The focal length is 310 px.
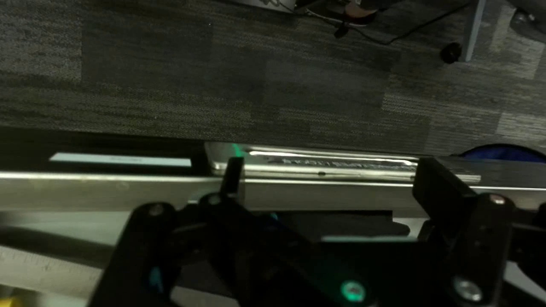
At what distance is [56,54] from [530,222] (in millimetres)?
1106

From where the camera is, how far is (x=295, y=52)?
106.0cm

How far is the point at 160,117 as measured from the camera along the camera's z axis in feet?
3.294

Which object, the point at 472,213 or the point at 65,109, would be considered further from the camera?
the point at 65,109

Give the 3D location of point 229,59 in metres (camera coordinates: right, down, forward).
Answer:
(-0.148, -0.309, 1.015)

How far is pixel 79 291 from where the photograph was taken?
0.674ft

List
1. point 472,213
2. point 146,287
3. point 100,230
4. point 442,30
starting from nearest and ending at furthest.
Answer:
point 146,287 → point 472,213 → point 100,230 → point 442,30

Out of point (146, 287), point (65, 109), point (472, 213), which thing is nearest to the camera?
point (146, 287)

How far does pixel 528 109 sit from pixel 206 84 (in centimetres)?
137.1

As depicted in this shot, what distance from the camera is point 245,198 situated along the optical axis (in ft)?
0.516

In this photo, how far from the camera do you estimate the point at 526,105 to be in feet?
4.450

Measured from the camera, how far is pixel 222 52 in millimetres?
1004

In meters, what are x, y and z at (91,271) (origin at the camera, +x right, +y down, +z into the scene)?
(-0.121, 0.077, 0.206)

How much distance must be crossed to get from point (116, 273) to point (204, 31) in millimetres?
1005

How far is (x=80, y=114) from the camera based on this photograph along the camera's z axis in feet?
3.101

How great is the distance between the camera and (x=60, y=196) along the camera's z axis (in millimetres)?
133

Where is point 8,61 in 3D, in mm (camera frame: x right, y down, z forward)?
(-738, -260, 870)

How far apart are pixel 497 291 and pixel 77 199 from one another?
0.151 meters

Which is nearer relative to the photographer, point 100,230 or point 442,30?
point 100,230

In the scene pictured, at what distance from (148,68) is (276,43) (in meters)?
0.413

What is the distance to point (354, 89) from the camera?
3.748 ft

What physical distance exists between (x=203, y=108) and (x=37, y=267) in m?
0.865
